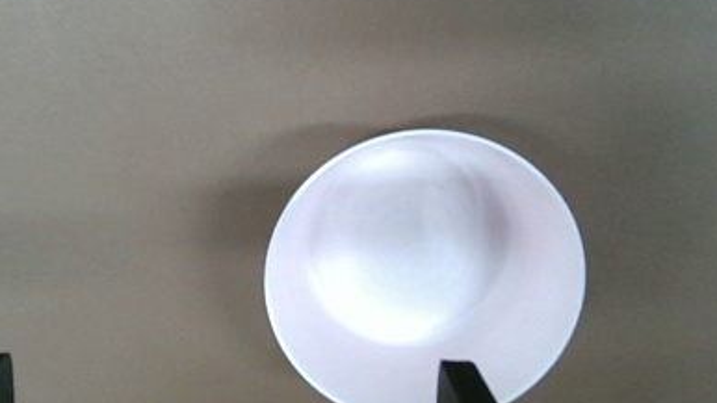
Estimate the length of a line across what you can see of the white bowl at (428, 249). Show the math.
Actual size ≈ 12.2 cm
Edges: (266, 277), (584, 277)
Size in pixels = 584 - 266 = 318 px
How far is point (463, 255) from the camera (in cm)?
31.1
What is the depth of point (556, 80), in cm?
29.7
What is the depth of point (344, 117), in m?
0.304
